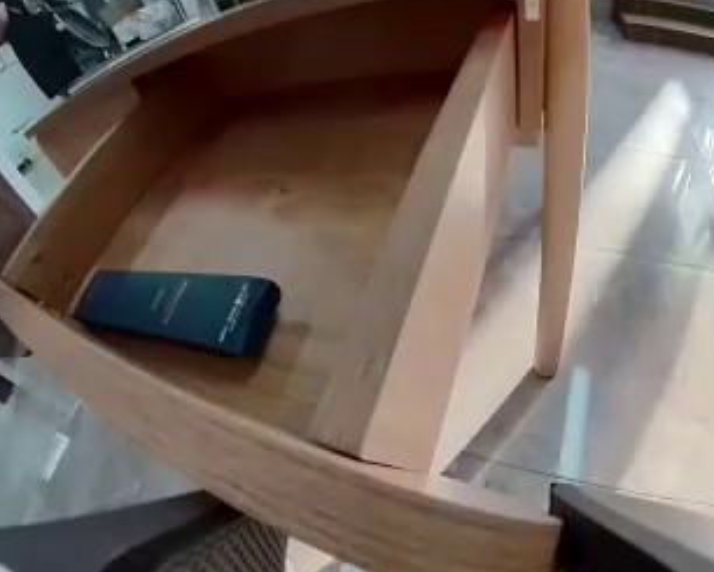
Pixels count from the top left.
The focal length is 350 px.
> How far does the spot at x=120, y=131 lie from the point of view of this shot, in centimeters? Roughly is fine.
Around 30 centimeters.
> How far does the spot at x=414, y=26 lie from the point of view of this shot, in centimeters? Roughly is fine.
Around 23 centimeters.
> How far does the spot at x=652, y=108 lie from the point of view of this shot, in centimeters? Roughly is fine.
Around 80 centimeters.
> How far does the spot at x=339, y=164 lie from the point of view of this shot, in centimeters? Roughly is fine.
Around 24 centimeters.
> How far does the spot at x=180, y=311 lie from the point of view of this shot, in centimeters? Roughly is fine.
Around 19 centimeters.
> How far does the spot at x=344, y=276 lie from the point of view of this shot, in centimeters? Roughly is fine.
Around 19 centimeters.
